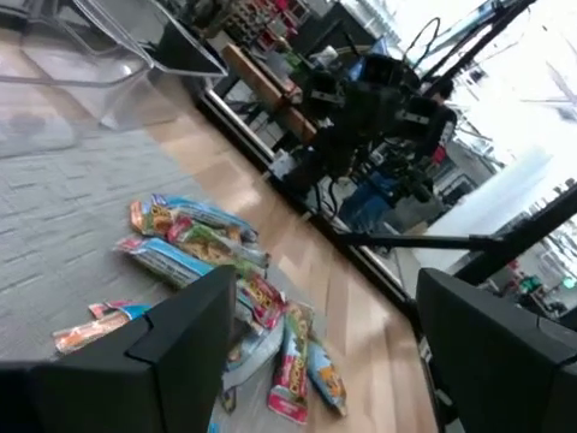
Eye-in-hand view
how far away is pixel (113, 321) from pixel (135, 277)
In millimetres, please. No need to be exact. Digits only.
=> 64
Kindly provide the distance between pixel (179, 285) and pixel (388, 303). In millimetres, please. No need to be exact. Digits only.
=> 549
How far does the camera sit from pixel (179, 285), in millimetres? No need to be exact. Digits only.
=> 323
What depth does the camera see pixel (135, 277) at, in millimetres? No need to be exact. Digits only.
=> 319
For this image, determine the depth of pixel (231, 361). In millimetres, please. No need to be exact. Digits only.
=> 299
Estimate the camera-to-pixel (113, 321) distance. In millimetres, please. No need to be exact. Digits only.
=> 259
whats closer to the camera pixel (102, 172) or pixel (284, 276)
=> pixel (102, 172)
